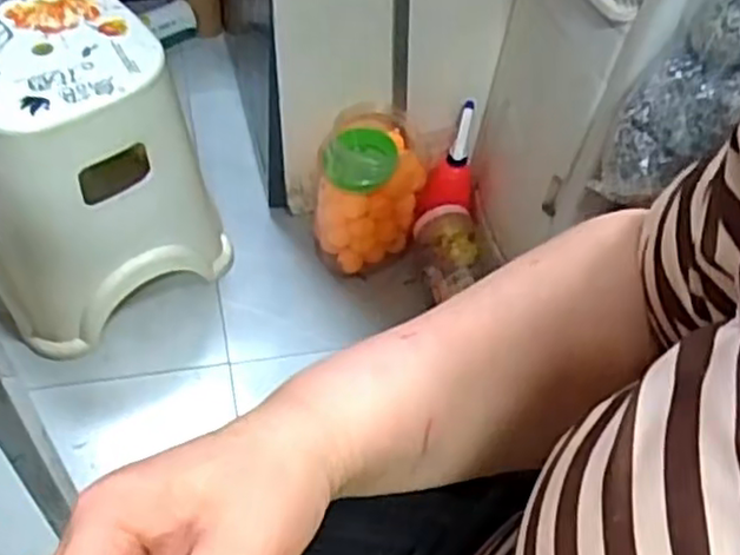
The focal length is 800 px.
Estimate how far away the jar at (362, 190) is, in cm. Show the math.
Opposite edges: (369, 105), (354, 275)
Real size ≈ 25.9 cm
Apparent size = √((369 - 354)² + (275 - 105)²) = 171 px
Distance = focal length × real size / apparent size = 800 × 25.9 / 171 = 121.2 cm
